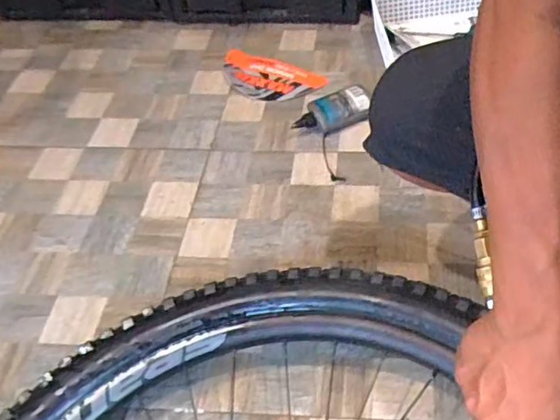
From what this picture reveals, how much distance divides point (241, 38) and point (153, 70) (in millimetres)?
173

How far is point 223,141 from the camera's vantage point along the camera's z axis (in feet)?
2.961

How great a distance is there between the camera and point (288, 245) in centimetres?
75.6

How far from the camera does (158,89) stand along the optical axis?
100.9 cm

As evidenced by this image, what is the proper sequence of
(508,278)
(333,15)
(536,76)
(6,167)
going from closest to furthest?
(536,76) < (508,278) < (6,167) < (333,15)

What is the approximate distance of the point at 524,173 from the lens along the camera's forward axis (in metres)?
0.358

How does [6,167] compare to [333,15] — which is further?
[333,15]

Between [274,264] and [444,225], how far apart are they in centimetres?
23.4

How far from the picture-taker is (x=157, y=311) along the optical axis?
0.625 m

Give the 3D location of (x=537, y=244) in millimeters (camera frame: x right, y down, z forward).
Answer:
(171, 23, 358)

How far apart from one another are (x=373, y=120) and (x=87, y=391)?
389 millimetres

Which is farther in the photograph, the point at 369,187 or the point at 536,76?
the point at 369,187

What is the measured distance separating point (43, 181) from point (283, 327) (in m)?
0.482

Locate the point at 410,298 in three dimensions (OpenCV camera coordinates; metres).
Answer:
(0.133, 0.090, 0.563)

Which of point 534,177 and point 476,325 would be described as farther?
point 476,325

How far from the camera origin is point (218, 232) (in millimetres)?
785

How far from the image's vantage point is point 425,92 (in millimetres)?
488

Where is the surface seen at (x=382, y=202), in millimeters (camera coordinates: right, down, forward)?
(145, -10, 781)

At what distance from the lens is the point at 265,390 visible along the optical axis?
25.00 inches

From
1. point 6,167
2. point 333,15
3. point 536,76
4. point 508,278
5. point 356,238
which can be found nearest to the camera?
point 536,76

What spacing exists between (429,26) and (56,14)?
2.516ft

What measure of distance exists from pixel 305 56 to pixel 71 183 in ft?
1.484

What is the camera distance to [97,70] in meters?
1.066
